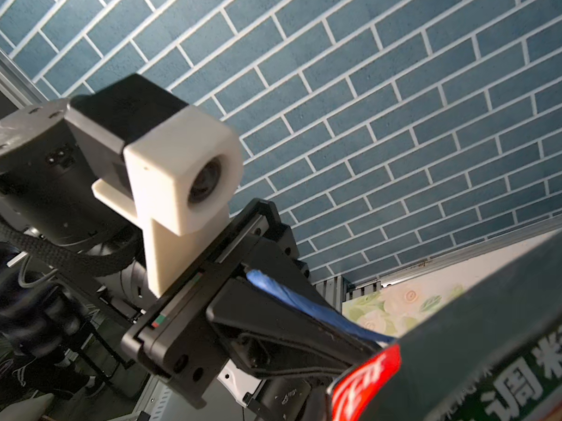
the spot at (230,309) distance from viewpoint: 13.7 cm.
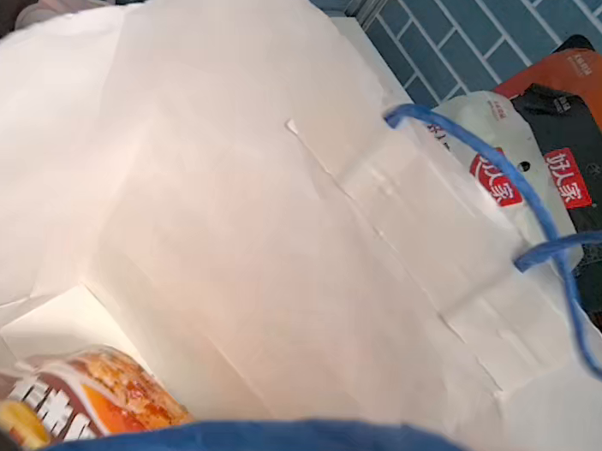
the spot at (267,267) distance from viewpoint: 26.1 cm.
